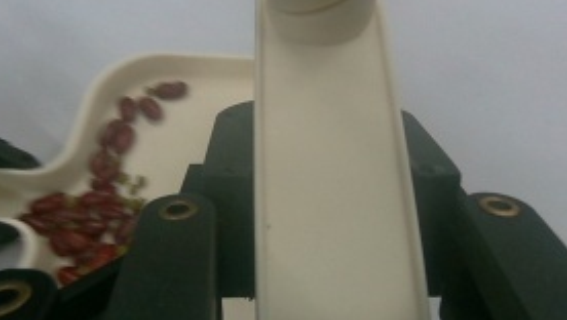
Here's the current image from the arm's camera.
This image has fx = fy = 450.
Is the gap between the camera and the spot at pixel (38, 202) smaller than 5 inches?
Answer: No
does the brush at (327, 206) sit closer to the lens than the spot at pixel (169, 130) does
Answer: Yes
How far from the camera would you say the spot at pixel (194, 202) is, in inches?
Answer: Looks like 3 inches.
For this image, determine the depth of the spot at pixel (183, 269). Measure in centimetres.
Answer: It's about 6 centimetres away.
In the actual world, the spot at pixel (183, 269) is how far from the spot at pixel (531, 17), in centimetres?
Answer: Around 28 centimetres, point to point.
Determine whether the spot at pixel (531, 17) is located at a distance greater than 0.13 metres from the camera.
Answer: Yes
